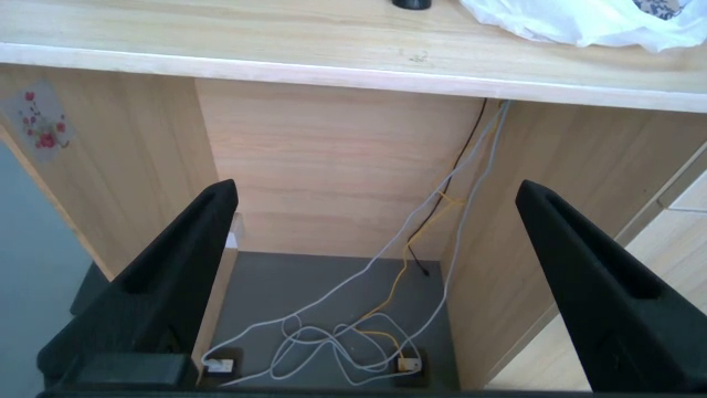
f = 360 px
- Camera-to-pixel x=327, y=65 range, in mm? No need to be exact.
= 309
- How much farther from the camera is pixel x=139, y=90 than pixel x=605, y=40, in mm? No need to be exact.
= 292
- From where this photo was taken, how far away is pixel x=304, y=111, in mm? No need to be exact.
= 930
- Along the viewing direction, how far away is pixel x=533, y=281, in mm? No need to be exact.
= 739
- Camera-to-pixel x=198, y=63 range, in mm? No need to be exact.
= 305
